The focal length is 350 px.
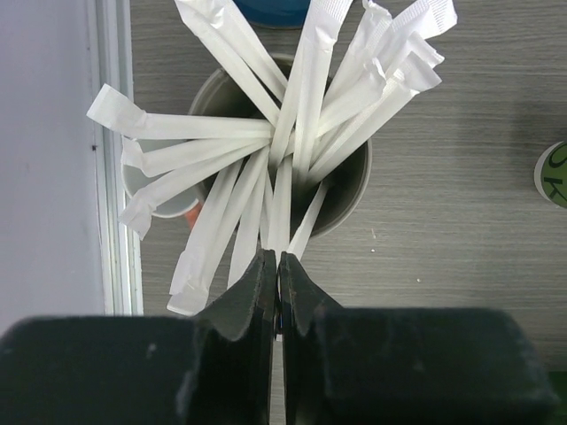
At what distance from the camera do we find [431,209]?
1.118 feet

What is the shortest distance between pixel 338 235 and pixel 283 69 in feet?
0.648

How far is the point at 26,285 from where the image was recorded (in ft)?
1.032

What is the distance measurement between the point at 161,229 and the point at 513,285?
0.364 metres

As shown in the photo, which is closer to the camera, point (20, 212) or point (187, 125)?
point (187, 125)

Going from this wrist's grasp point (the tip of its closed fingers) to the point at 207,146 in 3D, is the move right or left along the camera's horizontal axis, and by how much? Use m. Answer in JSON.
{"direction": "left", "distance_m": 0.040}

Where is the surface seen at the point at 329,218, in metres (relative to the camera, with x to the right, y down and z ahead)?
(0.026, 0.002, 0.205)

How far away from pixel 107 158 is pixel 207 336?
1.394ft

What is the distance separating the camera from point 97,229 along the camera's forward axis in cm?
41.1

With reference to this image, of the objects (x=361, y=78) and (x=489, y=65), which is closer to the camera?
(x=361, y=78)

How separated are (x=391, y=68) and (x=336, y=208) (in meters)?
0.090

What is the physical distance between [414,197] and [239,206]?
0.206 meters

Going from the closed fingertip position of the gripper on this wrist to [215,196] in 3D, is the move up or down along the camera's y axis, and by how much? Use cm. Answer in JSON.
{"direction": "up", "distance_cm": 2.9}

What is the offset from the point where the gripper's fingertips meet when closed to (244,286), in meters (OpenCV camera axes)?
(-0.008, 0.002, -0.049)

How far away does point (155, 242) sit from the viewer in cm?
36.7

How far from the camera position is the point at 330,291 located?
1.186 feet

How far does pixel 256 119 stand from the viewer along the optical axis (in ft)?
0.754

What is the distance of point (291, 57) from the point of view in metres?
0.181

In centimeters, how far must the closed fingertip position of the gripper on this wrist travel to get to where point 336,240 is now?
21.1

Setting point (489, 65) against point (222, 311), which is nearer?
point (222, 311)

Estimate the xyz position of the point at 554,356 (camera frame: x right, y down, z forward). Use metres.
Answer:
(0.278, 0.146, 0.355)

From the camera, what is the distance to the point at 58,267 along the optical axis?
1.164ft

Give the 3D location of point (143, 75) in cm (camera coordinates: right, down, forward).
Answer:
(-13.9, -13.7, 34.1)

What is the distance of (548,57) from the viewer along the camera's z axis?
0.311 metres

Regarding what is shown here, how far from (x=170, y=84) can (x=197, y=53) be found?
0.040 meters

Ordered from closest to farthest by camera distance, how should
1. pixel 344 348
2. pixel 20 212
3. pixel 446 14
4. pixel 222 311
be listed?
pixel 344 348, pixel 222 311, pixel 446 14, pixel 20 212

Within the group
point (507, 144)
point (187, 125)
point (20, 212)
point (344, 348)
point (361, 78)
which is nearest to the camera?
point (344, 348)
